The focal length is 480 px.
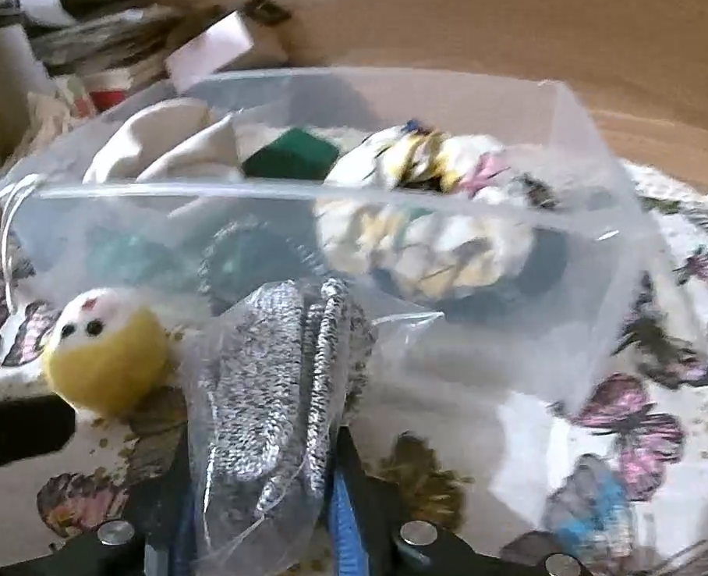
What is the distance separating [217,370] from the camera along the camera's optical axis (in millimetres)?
122

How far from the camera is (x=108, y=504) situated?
0.412 feet

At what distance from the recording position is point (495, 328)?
6.00 inches

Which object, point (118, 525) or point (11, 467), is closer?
point (118, 525)

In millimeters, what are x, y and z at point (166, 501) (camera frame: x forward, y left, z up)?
(80, 35, -41)

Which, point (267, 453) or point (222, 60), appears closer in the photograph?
point (267, 453)

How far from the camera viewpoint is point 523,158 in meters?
0.292

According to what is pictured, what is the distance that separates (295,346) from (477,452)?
2.90 inches

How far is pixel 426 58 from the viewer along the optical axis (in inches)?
14.25

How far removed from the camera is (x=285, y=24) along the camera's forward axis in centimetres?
36.6

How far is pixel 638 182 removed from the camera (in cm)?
27.4

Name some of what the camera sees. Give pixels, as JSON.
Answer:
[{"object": "clear plastic storage bin", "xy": [579, 135]}, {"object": "clear plastic bag", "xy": [275, 400]}, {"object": "butterfly-print cloth", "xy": [664, 511]}]

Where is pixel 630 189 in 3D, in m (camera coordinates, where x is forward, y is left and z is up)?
(0.134, -0.090, 0.032)

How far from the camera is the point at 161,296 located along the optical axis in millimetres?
184

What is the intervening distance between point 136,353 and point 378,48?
323mm

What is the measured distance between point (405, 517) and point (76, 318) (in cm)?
13.7
